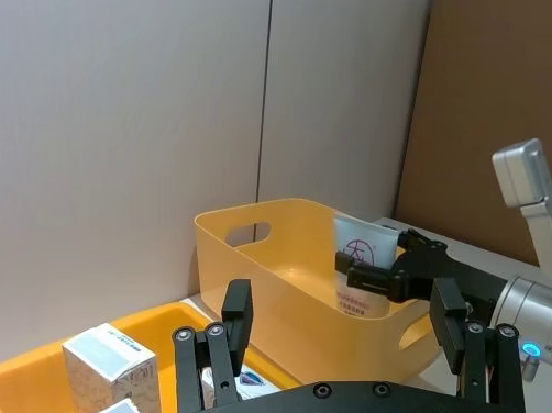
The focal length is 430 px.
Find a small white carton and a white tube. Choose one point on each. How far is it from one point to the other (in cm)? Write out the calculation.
Small white carton: pixel (112, 368), depth ~ 29.5 cm
White tube: pixel (368, 243), depth ~ 40.8 cm
Difference in the image plane ~ 20.2 cm
Depth difference = 40.8 - 29.5 = 11.3 cm
Distance = sqrt(difference in the image plane**2 + depth difference**2) = sqrt(20.2**2 + 11.3**2) = 23.1 cm
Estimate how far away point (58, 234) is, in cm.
42.1
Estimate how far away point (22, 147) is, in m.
0.372
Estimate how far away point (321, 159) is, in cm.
74.6
